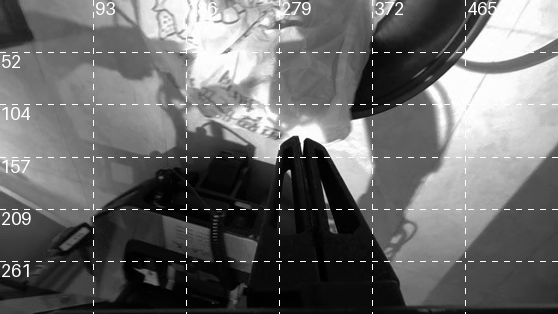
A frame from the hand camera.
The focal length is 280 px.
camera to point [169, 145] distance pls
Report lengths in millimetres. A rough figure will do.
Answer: 713 mm
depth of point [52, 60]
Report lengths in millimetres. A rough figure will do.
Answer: 642 mm
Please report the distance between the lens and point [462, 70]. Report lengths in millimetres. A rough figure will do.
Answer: 476 mm
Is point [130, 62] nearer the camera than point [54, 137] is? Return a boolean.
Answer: True
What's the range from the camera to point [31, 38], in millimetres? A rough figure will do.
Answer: 613 mm
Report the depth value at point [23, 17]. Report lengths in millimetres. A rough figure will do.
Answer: 590 mm
